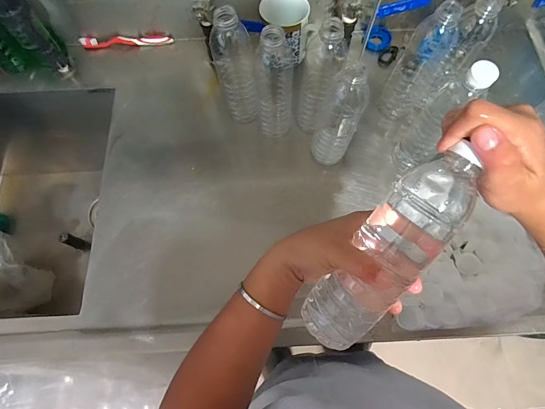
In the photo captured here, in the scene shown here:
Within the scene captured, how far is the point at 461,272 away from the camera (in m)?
0.465

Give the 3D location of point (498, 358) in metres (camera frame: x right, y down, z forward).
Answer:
(0.894, 0.606, 1.221)

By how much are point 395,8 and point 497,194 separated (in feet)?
1.295

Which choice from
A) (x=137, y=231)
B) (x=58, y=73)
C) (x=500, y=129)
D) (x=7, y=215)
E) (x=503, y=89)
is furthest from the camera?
(x=7, y=215)

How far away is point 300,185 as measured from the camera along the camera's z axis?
56.5cm

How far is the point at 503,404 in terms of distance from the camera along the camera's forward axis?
1159 millimetres

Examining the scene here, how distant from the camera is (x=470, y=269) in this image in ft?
1.517

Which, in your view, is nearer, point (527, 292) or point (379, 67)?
point (527, 292)

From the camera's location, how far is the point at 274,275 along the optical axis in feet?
0.977

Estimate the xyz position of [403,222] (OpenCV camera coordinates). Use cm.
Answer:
(11.9, 1.6, 28.0)

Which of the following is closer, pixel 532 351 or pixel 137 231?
pixel 137 231

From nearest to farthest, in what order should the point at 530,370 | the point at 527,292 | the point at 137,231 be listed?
the point at 527,292 < the point at 137,231 < the point at 530,370

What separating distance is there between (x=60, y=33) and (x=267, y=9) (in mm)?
424

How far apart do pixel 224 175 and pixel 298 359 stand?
364 mm

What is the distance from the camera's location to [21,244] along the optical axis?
2.837 feet

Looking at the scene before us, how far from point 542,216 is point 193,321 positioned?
444 mm

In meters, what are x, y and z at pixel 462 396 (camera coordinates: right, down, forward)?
(0.716, 0.721, 1.165)

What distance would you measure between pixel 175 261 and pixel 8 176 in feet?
2.485

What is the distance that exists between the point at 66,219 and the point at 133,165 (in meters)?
0.530

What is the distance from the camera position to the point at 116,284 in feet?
1.596

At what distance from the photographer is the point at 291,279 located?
30.2cm

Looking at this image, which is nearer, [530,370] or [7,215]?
[7,215]

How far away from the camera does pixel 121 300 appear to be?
1.574ft
